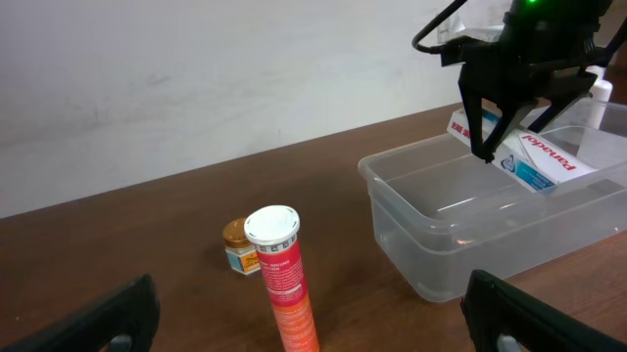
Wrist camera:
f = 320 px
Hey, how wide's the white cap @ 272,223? 3.1 cm.
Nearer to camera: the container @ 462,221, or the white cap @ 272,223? The white cap.
